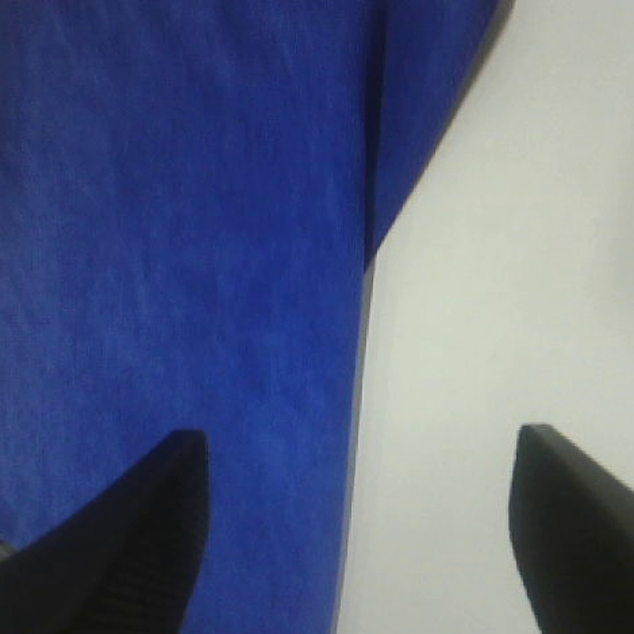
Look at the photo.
Question: left or right of the jaws: the royal-blue towel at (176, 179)
Reply in plain English.
Answer: For the royal-blue towel, it's left.

Question: Still short of the royal-blue towel after the jaws advance 40 cm straight ahead? Yes or no?
Answer: No

